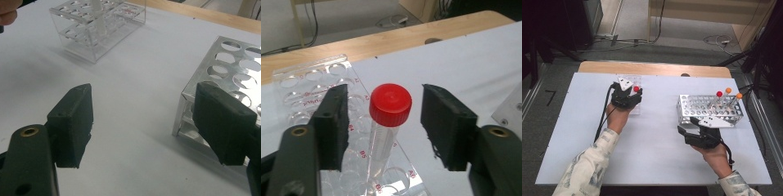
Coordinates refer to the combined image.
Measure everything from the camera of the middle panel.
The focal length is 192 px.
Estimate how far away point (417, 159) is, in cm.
20.4
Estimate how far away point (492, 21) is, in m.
0.47
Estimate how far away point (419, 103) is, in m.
0.26
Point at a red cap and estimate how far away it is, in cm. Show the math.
Position in the image: (390, 105)
Opposite edges: (390, 83), (390, 126)
Span in the image = 126 - 83 = 43 px
Real span ~ 2.2 cm
Distance = focal length * real span / span in the image = 192 * 2.2 / 43 = 9.8 cm
